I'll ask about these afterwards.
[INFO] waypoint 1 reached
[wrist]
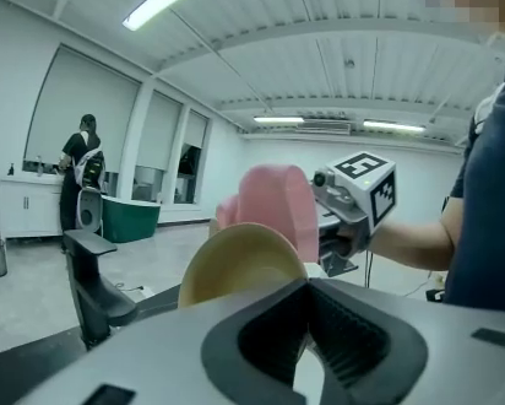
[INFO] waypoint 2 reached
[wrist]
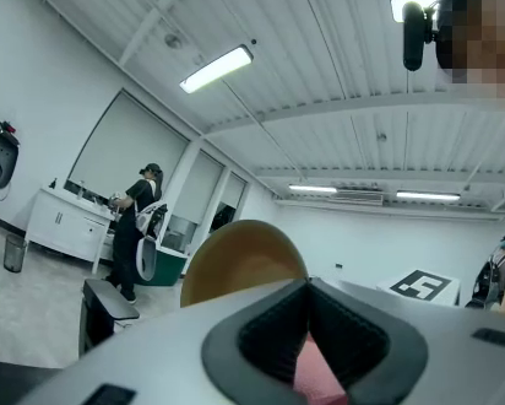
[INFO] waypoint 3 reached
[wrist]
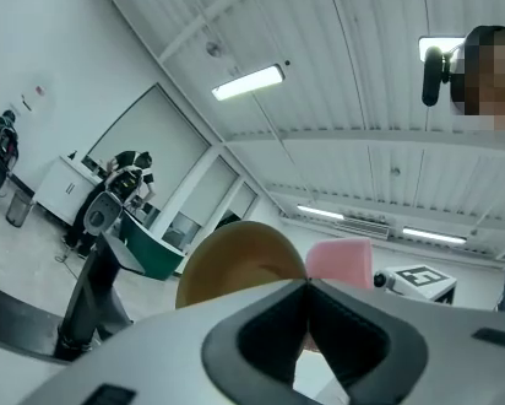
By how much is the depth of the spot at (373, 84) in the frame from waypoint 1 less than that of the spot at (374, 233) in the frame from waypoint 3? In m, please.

1.40 metres

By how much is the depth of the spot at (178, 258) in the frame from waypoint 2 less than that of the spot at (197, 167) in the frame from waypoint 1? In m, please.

1.55 metres

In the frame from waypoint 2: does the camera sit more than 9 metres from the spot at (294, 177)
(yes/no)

No

